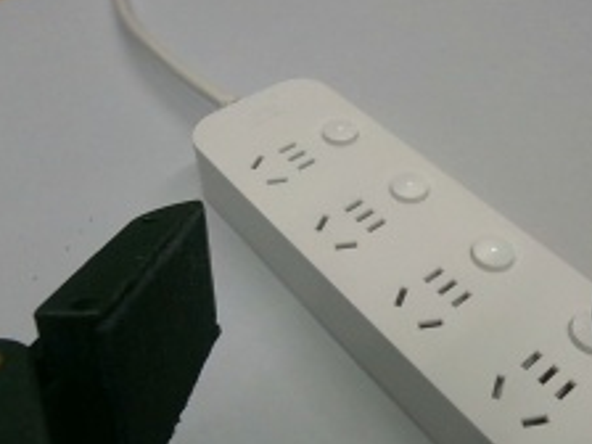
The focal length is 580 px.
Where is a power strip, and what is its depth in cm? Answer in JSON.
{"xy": [455, 307], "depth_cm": 18.7}
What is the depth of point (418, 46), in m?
0.34
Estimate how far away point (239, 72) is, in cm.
32.6
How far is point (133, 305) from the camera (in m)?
0.08
